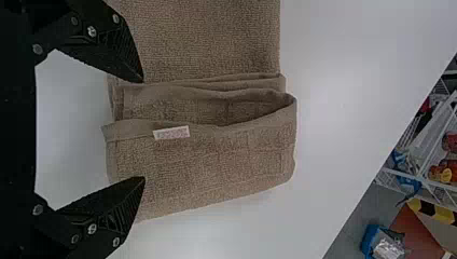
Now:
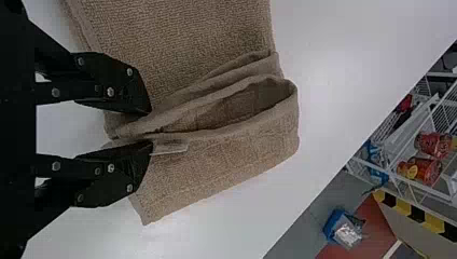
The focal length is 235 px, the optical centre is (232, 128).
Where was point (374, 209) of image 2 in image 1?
[412, 220]
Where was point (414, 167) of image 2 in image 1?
[447, 170]
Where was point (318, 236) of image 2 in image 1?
[357, 255]
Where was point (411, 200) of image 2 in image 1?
[451, 206]
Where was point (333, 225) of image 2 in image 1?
[370, 241]
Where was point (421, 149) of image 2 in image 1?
[451, 150]
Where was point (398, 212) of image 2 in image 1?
[440, 220]
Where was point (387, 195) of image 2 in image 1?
[424, 204]
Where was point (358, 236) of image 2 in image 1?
[400, 252]
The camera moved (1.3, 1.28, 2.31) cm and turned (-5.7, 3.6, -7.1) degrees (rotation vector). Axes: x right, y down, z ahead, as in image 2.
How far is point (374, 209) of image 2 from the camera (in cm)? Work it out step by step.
Match in image 1: (412, 220)
Lens distortion: small
Corrected for the turn = (412, 220) rotated by (5.7, -3.6, 7.1) degrees = (374, 210)
Disparity in y = 210 - 209 = 1 px, too small to triangulate
Estimated depth ≈ 198.6 cm
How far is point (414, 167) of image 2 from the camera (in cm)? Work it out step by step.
Match in image 1: (447, 170)
Lens distortion: small
Corrected for the turn = (447, 170) rotated by (5.7, -3.6, 7.1) degrees = (413, 168)
Disparity in x = 413 - 414 = -1 px, too small to triangulate
Estimated depth ≈ 116.3 cm
